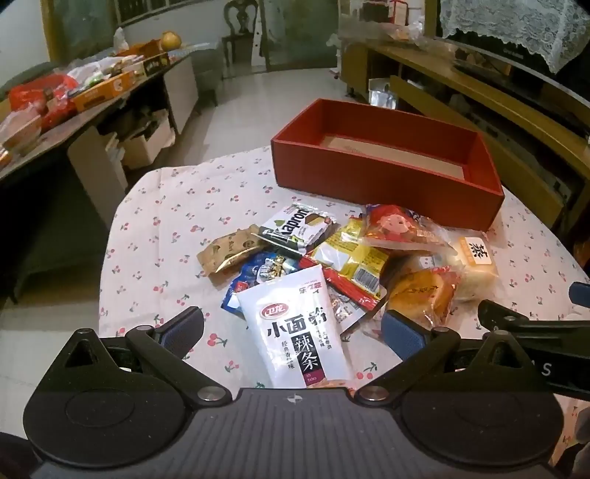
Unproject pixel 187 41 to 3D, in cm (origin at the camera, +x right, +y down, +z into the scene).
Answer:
(-143.7, -275.4, 267.2)

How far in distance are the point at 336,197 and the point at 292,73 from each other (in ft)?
7.588

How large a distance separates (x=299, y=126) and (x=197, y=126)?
1.167 metres

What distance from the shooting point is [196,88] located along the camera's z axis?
4.444ft

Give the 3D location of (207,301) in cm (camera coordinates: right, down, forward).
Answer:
(-8.5, 5.0, 25.1)

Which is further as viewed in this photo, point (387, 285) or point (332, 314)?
point (387, 285)

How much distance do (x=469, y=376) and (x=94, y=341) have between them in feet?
0.376

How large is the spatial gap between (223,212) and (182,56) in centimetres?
123.4

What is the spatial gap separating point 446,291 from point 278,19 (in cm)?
285.0

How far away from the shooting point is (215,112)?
1448 mm

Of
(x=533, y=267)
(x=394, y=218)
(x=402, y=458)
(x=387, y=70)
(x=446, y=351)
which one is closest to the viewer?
(x=402, y=458)

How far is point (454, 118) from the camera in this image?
49.8 cm

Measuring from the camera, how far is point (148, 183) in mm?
371

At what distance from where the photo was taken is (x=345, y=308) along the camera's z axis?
22.8 centimetres

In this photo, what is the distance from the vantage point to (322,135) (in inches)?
17.88

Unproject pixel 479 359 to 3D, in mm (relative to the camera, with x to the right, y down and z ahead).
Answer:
(55, 33, 65)

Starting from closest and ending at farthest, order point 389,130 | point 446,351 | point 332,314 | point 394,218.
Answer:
point 446,351 < point 332,314 < point 394,218 < point 389,130

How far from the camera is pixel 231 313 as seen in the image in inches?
9.54

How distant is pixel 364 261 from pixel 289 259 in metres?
0.071

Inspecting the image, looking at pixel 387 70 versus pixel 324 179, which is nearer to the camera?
pixel 324 179

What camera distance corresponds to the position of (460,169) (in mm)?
386

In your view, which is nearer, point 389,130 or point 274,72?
point 389,130

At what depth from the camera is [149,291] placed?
259 mm
